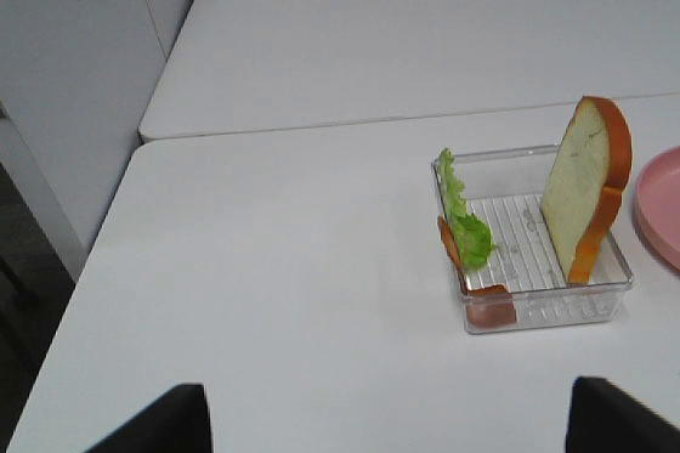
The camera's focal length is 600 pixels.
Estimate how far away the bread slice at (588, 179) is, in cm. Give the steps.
Physical span ≈ 14.4 cm
Opposite edges: (559, 265), (614, 103)
Apparent span = sqrt((614 - 559)^2 + (265 - 103)^2) = 171 px
Depth = focal length * physical span / apparent span = 600 * 14.4 / 171 = 50.5 cm
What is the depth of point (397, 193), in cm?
63.1
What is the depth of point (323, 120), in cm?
74.2
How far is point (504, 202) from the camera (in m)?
0.61
